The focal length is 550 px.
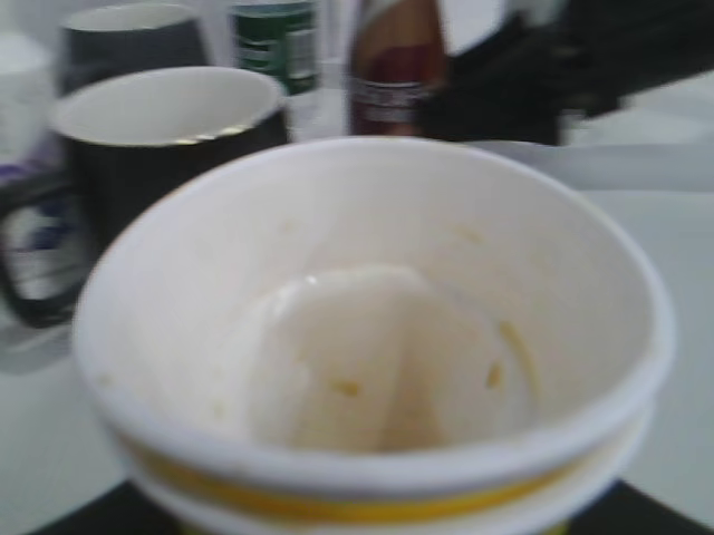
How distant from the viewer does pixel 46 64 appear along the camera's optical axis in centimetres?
22.5

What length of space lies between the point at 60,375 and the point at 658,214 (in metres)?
0.283

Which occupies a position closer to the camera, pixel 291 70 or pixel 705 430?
pixel 705 430

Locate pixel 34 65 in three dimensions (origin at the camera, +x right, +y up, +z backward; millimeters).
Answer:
(-128, 73, -219)

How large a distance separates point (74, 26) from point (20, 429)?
0.254 m

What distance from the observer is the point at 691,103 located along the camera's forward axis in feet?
1.410

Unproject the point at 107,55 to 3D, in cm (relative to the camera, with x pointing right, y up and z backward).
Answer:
(-13.8, 10.8, -30.7)

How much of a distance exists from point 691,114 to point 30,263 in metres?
0.443

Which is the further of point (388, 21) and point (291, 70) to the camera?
point (291, 70)

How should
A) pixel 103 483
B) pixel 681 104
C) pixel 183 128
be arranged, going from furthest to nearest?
pixel 681 104 > pixel 183 128 > pixel 103 483

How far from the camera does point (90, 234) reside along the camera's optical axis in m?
0.193

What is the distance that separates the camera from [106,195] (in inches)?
6.96

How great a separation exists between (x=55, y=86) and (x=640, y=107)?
0.402 meters

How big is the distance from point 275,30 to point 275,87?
0.169 metres

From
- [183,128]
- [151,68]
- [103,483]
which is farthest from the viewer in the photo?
[151,68]

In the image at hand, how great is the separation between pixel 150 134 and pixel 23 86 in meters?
0.049

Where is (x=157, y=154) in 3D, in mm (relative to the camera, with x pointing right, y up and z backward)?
(-60, 28, -165)

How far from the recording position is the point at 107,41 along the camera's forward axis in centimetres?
30.5

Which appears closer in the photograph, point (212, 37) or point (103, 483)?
point (103, 483)

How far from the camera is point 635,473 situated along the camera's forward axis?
163 mm

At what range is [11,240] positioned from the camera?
0.793ft

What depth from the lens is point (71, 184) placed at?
18.2cm

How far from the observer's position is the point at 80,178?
0.180 metres
